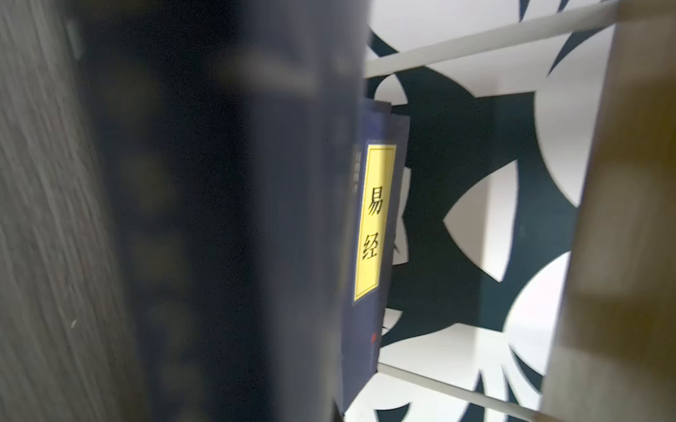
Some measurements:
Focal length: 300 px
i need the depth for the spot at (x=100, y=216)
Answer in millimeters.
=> Roughly 127 millimeters from the viewpoint.
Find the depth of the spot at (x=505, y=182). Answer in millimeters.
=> Around 322 millimeters.
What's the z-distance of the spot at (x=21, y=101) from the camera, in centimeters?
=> The spot at (x=21, y=101) sits about 10.1 centimeters away.
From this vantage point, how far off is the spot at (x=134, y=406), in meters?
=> Its depth is about 0.144 meters.
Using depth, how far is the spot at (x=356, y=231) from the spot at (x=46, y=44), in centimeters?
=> About 15.7 centimeters, straight-line.
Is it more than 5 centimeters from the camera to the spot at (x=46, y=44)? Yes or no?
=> yes
